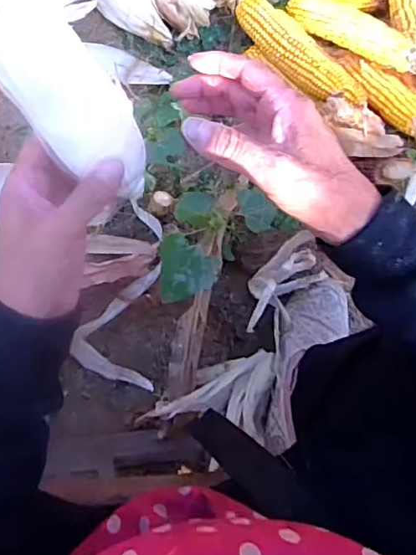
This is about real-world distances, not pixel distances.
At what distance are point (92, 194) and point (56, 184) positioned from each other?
0.05 m

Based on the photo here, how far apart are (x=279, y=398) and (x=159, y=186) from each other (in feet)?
0.95

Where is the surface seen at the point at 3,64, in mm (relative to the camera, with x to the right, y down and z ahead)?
(-116, -120, 252)

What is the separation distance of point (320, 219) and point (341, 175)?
0.03m

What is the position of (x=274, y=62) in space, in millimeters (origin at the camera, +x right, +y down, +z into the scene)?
(95, -302, 662)

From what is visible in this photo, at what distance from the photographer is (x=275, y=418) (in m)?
0.67

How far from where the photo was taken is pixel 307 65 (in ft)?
2.10

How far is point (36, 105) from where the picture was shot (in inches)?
10.72

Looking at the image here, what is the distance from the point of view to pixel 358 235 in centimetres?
30.5

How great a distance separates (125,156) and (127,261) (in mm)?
359

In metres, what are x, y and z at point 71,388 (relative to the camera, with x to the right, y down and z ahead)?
(-0.181, 0.130, 0.701)

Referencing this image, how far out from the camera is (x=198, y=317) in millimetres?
658

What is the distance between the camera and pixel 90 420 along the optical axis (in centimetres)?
69.7

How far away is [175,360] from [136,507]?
28.3cm

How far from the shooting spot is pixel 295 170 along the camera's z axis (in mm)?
281

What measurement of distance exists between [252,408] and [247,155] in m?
0.43

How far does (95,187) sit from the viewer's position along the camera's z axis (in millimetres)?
299

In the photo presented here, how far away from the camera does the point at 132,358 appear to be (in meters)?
0.71
